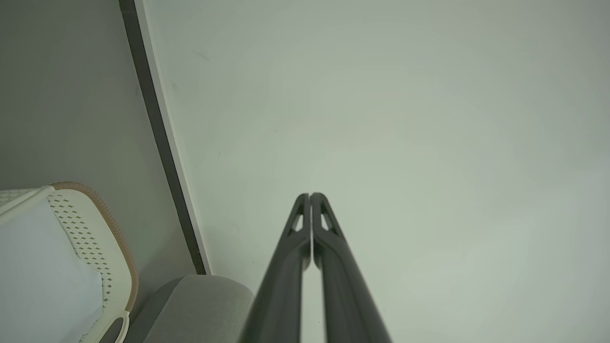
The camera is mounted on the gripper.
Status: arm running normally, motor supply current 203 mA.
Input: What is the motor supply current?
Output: The motor supply current is 203 mA.
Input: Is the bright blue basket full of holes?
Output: The basket does have holes, but it is cream, not bright blue.
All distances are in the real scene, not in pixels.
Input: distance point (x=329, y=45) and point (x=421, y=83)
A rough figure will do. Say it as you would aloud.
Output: Twenty-six centimetres
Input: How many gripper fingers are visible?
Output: Two fingers
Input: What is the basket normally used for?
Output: Holding or carrying things
